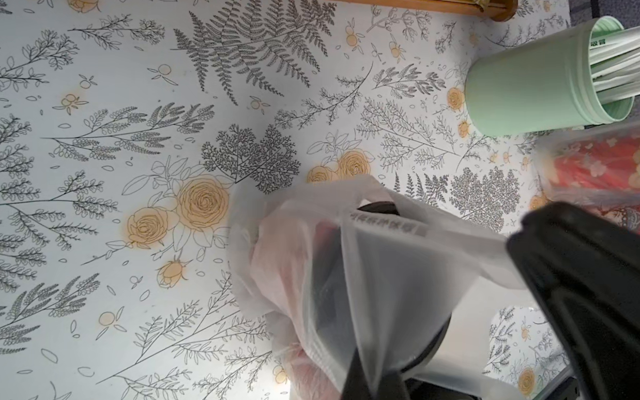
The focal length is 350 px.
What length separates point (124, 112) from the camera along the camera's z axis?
0.279 meters

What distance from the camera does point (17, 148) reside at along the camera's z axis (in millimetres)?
257

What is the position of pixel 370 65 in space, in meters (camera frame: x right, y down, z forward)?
(0.057, -0.139, 0.366)

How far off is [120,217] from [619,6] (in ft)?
2.581

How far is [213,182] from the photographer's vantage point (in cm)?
30.8

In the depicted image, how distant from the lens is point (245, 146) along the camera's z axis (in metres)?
0.317

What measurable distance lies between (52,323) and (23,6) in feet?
0.656

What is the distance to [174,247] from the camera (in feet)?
0.981

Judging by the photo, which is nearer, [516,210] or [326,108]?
[326,108]

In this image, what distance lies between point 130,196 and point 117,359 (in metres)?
0.111

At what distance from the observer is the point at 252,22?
0.312m

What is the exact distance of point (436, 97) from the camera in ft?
1.338

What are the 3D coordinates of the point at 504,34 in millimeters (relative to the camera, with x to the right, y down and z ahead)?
(271, -226, 458)

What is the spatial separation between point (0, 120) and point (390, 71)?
0.323 m

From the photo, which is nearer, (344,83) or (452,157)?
(344,83)

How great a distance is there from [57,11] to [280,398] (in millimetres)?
337

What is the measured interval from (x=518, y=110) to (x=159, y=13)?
1.208 ft

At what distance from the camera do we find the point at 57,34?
0.853 feet

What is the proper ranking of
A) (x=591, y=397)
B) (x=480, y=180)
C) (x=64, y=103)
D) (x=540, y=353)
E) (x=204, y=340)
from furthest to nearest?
(x=540, y=353) → (x=480, y=180) → (x=204, y=340) → (x=64, y=103) → (x=591, y=397)

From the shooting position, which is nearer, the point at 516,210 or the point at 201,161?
the point at 201,161

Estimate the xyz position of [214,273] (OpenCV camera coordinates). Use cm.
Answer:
(-8.4, 5.6, 31.3)

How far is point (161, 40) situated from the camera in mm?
285

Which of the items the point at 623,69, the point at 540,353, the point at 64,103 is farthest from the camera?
the point at 540,353
